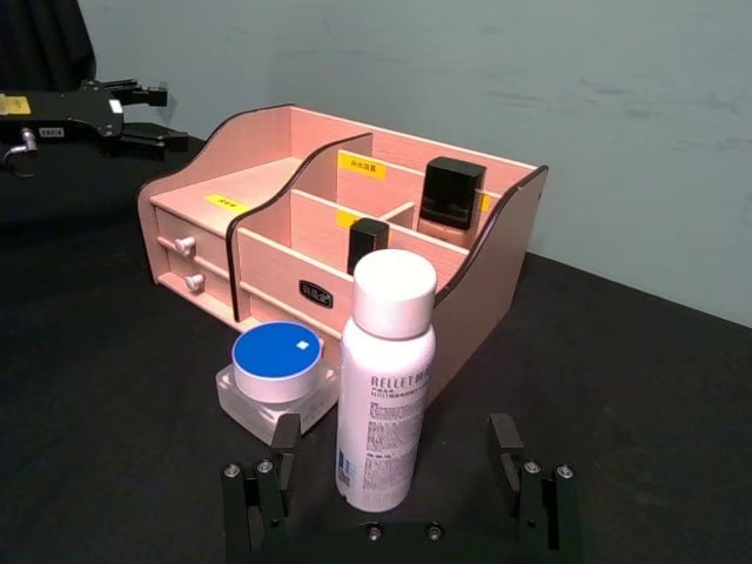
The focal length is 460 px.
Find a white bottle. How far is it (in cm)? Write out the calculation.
Pixel: (388, 335)
Opposite edges: (341, 373), (427, 387)
Apparent size = sqrt((427 - 341)**2 + (387 - 373)**2) = 87 px
Physical size ~ 4.0 cm
Depth = focal length * physical size / apparent size = 460 * 4.0 / 87 = 21.1 cm
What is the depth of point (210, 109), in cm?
78.6
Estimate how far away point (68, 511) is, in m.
0.24
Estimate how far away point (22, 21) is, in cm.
82.7
